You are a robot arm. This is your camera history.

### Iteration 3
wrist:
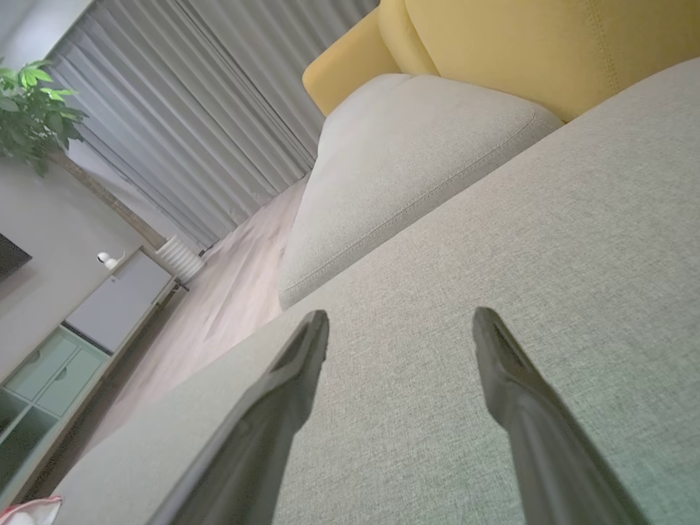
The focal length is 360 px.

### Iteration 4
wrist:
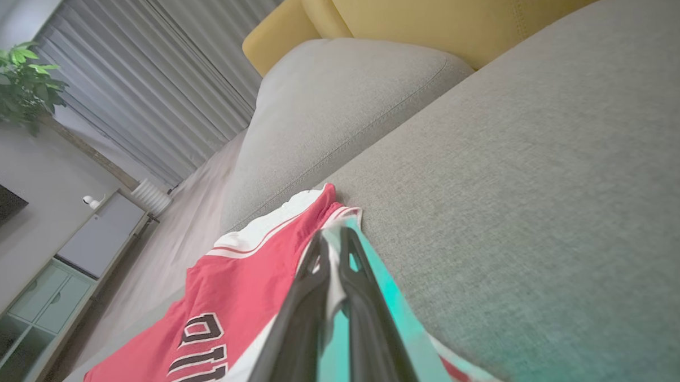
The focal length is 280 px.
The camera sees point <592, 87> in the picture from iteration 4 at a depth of 0.18m.
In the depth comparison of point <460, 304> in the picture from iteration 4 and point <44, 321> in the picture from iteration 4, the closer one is point <460, 304> in the picture from iteration 4.
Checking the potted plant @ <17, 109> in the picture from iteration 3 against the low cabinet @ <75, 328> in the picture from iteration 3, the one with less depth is the low cabinet.
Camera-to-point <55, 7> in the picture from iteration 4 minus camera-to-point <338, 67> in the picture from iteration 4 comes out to 1.88m.
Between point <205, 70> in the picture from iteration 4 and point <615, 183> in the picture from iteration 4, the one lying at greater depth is point <205, 70> in the picture from iteration 4.
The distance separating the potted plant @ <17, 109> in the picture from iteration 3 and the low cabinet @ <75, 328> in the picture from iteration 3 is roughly 1.62m.
